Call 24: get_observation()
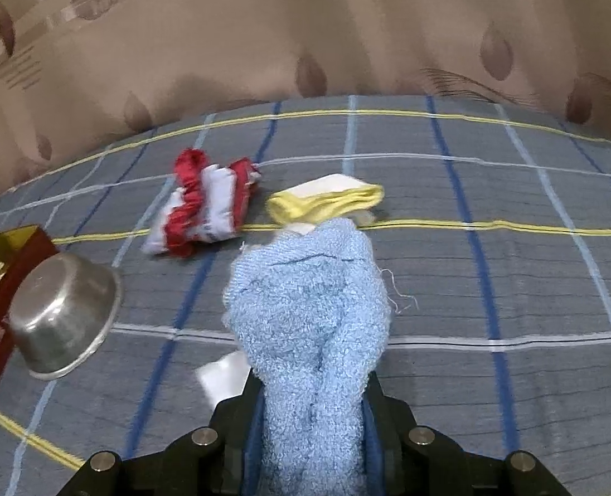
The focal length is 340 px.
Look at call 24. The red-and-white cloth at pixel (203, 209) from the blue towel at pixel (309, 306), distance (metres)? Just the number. 0.196
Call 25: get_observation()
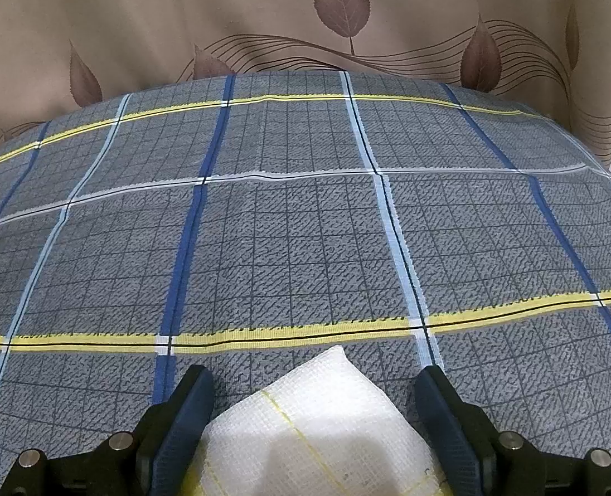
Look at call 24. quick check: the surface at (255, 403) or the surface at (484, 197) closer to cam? surface at (255, 403)
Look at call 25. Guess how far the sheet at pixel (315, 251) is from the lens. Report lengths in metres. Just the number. 0.159
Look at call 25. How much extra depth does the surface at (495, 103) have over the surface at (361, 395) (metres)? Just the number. 0.196
